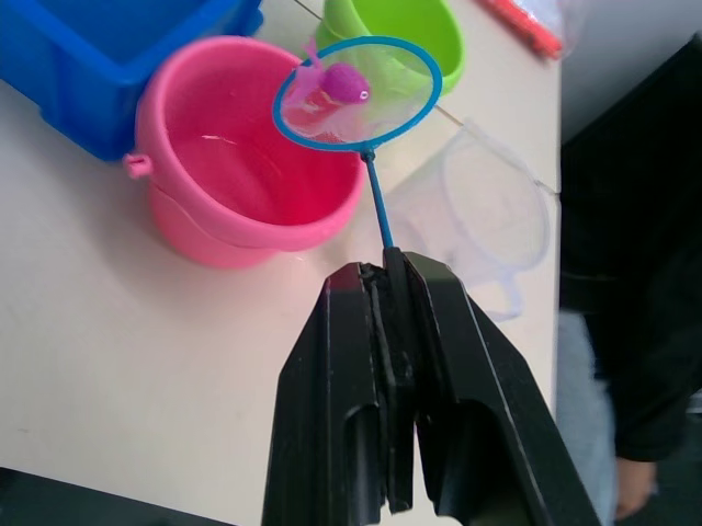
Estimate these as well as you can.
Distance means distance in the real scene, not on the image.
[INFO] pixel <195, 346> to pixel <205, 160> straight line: 11.9 cm
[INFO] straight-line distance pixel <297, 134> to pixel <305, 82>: 2.6 cm
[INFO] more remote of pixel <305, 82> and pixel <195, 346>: pixel <195, 346>
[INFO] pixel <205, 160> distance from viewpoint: 28.0 cm
